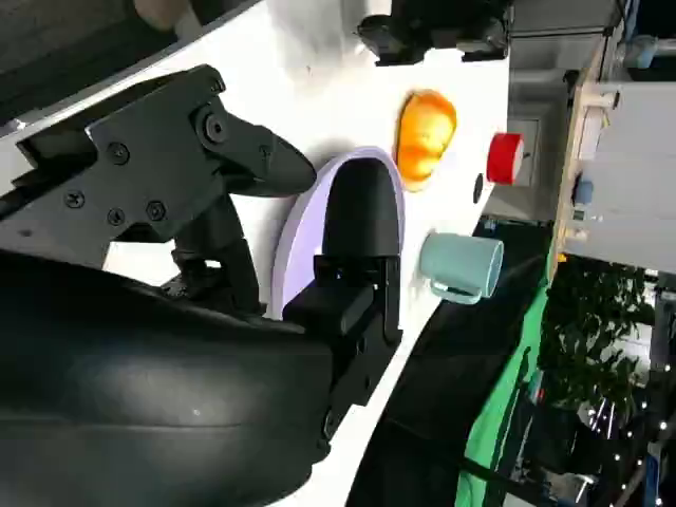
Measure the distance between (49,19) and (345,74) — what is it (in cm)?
75.3

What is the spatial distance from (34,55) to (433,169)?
2.564 ft

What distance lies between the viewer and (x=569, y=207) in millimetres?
2060

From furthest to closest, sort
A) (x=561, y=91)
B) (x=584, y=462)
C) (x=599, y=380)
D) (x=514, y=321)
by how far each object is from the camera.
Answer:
(x=599, y=380), (x=584, y=462), (x=561, y=91), (x=514, y=321)

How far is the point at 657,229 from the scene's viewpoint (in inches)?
80.65

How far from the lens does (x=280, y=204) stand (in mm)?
295

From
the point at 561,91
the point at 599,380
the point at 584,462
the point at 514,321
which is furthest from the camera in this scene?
the point at 599,380

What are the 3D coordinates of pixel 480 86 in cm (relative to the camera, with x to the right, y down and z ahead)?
(21.8, -26.5, 63.6)

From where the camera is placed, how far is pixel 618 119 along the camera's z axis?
1820mm

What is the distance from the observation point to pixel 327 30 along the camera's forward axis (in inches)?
11.89

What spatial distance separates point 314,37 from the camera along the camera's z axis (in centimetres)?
29.0

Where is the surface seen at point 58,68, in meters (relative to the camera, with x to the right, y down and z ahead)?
(-0.540, -0.366, 0.789)

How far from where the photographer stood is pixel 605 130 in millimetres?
1871

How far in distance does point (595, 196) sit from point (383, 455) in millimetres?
1853

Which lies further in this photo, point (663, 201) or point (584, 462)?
point (584, 462)

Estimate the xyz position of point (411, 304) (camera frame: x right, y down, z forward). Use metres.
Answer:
(0.102, 0.067, 0.581)

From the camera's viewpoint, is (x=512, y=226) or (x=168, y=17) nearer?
(x=168, y=17)

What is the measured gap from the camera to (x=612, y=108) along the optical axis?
5.813 ft

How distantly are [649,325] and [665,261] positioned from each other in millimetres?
2352

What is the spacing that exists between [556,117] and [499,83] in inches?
51.49

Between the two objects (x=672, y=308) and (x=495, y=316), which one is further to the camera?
(x=672, y=308)

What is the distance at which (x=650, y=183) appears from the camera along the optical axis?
192.5 centimetres

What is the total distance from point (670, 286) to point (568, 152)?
3136mm
